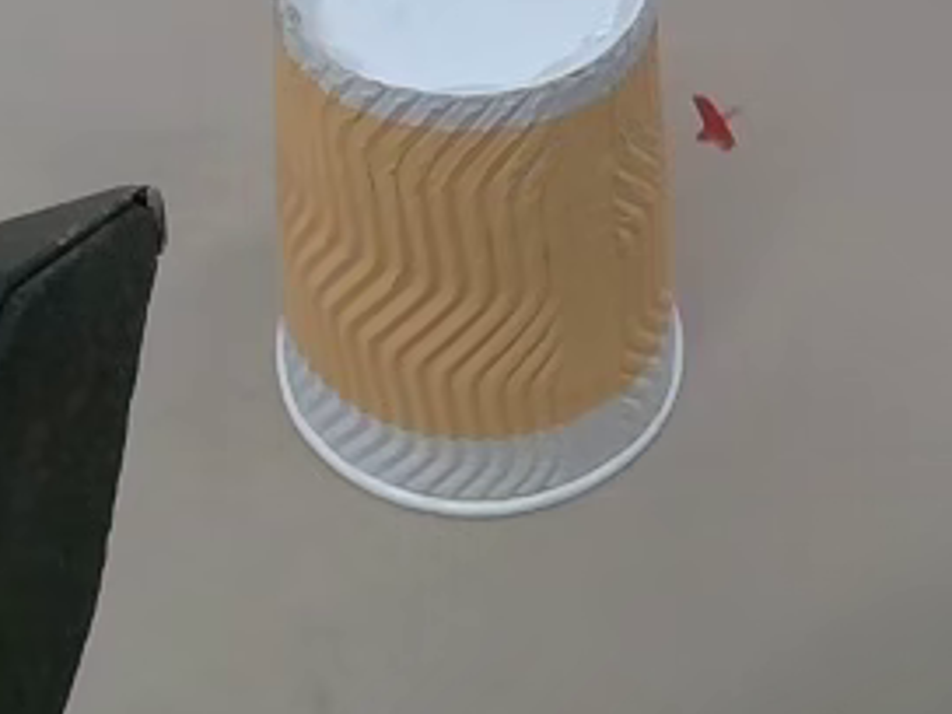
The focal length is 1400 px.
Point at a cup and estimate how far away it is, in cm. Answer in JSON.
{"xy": [481, 348], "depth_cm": 20.2}
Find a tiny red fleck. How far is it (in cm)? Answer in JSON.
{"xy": [712, 113], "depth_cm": 28.1}
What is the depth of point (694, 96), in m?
0.285
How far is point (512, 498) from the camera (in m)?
0.221
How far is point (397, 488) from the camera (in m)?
0.222
